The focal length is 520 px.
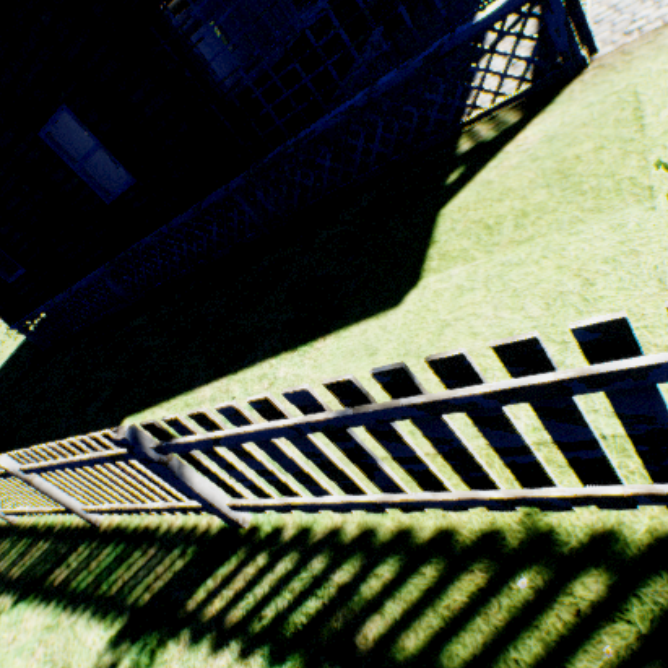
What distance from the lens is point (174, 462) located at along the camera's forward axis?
3713mm

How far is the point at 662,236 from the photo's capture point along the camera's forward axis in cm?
375

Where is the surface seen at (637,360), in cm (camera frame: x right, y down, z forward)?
(102, 10, 186)

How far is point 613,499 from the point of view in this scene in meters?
2.45

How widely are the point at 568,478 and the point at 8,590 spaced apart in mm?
6282

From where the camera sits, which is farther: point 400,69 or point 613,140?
point 400,69

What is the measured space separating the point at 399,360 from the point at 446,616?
7.06 ft

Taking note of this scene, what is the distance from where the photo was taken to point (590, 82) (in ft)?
19.3

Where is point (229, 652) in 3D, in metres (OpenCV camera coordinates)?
(-0.70, 2.14, 3.33)

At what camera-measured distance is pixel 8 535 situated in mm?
6848

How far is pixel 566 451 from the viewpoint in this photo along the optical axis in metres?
2.35

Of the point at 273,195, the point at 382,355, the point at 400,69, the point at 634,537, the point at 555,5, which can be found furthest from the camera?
the point at 273,195

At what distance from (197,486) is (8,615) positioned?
3585mm

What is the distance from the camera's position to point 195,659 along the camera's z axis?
345 centimetres

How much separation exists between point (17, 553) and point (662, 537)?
7065 millimetres

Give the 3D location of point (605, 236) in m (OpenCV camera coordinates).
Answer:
(1.98, -0.70, 4.08)

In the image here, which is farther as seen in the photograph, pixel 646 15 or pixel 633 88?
pixel 646 15

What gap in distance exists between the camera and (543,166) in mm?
5264

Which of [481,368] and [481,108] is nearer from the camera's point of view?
[481,368]

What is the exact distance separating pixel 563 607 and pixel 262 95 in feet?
24.8

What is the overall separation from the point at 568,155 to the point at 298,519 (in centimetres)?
411

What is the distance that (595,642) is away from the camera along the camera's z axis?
230cm

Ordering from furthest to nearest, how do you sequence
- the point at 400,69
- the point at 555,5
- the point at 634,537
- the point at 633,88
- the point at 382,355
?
the point at 400,69 > the point at 555,5 > the point at 633,88 > the point at 382,355 > the point at 634,537
